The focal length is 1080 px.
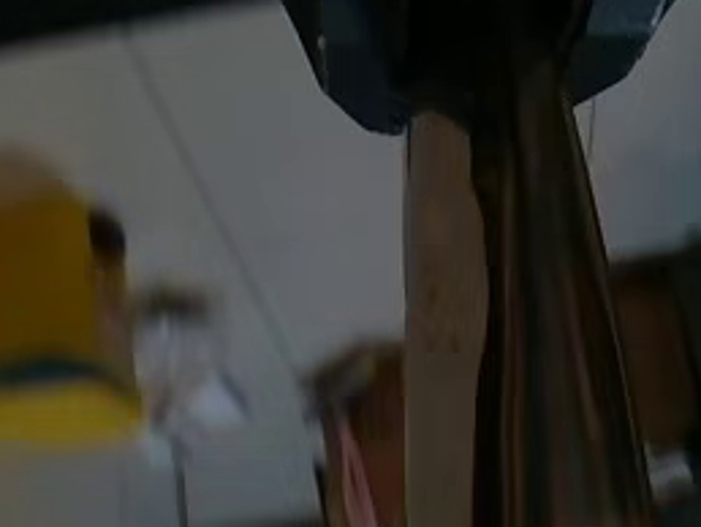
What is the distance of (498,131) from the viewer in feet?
0.253

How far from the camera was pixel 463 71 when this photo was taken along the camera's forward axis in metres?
0.080

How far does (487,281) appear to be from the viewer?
75 mm

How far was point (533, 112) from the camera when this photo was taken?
0.078 m

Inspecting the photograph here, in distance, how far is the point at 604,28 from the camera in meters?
0.082
